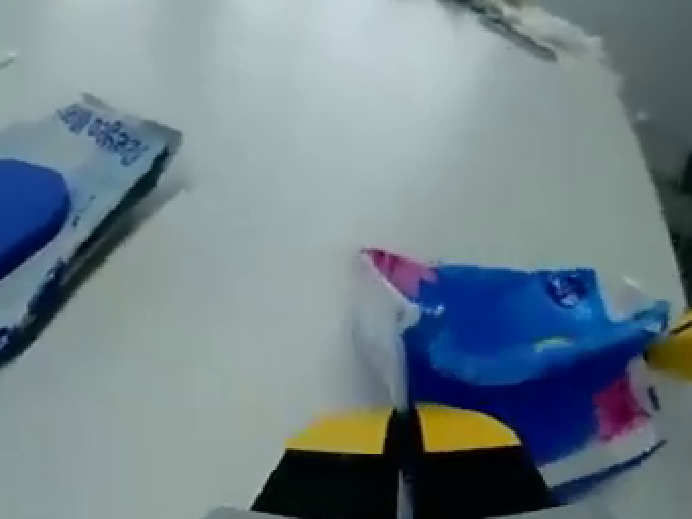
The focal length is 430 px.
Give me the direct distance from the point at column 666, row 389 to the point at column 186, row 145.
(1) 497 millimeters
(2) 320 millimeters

2

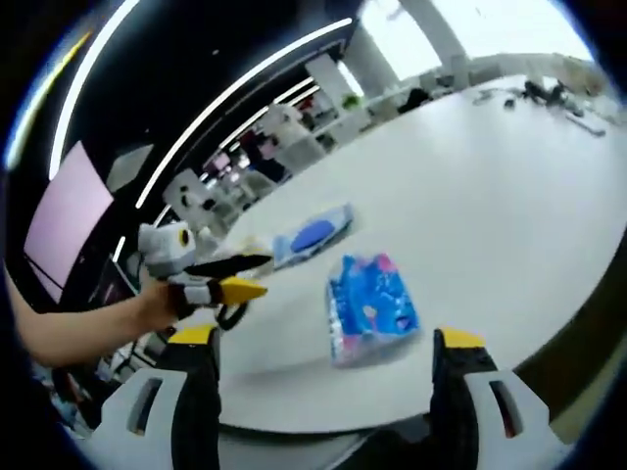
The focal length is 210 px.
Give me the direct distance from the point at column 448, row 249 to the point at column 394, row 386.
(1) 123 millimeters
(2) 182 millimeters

2

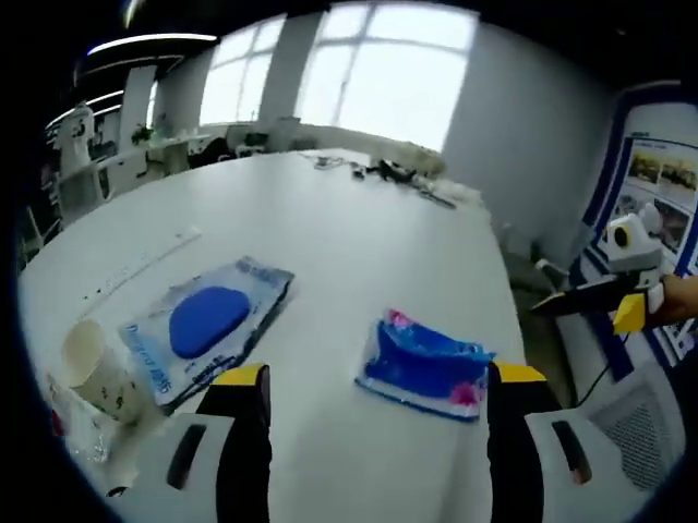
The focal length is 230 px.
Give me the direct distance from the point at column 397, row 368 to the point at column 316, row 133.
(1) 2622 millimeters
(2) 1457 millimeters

1

